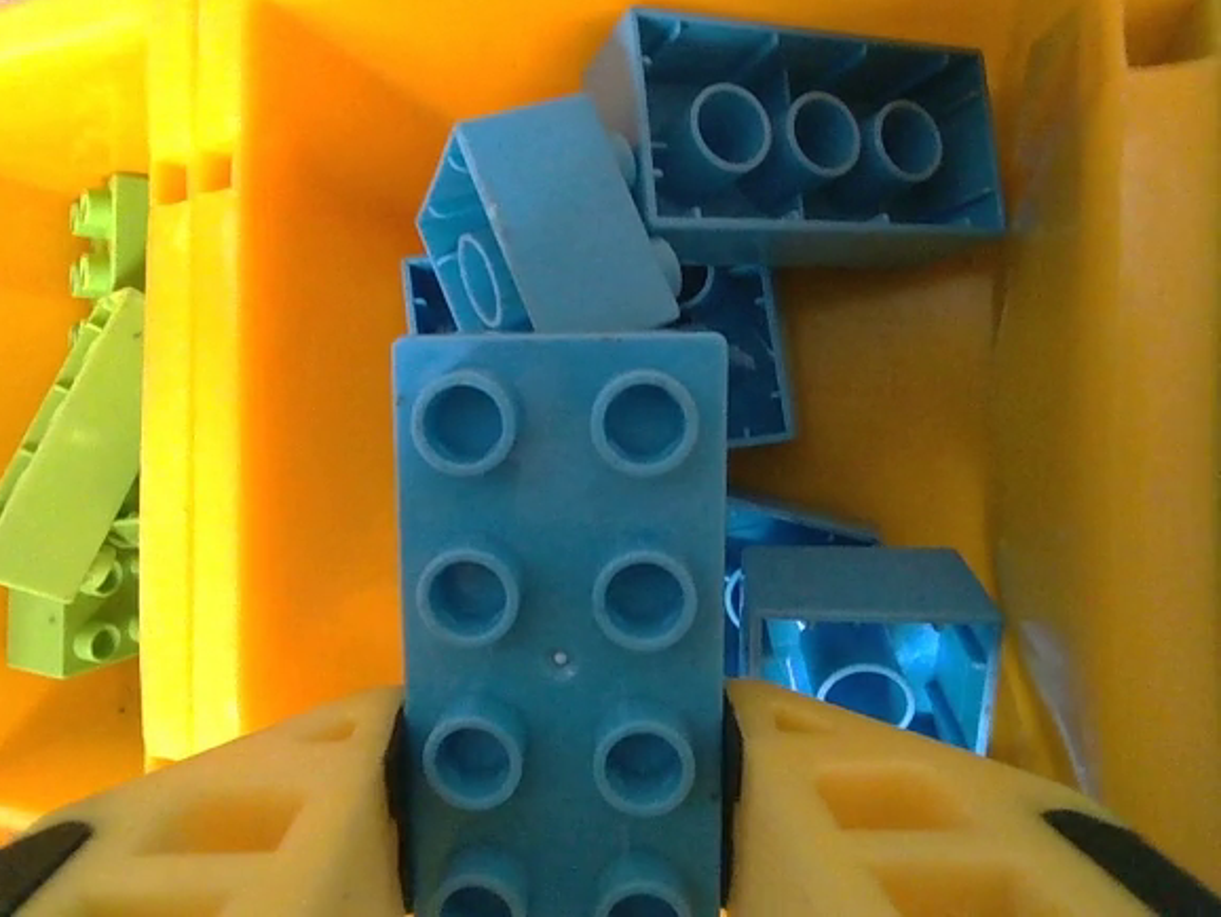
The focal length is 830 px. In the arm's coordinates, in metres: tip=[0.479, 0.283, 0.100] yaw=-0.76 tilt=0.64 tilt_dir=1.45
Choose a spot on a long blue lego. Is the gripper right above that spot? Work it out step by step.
Long blue lego: pixel (562, 579)
Going straight down, the gripper lands at: (561, 723)
Gap right in the image ≈ 0.007 m
Gap up in the image ≈ 0.019 m
Image right, in the arm's axes = (cos(yaw), sin(yaw)) = (cos(-0.76), sin(-0.76)) = (0.725, -0.689)
Image up, in the arm's axes = (-sin(yaw), cos(yaw)) = (0.689, 0.725)
Move = gap right × image right + gap up × image up = 0.007 × (0.725, -0.689) + 0.019 × (0.689, 0.725) = (0.018, 0.009) m
New position = tip + move = (0.479, 0.283) + (0.018, 0.009) = (0.497, 0.292) m
Length of the move = √(0.018² + 0.009²) = 0.02012 m
Lined up (within 0.02 m)? 0.02012 ≥ 0.02, so no
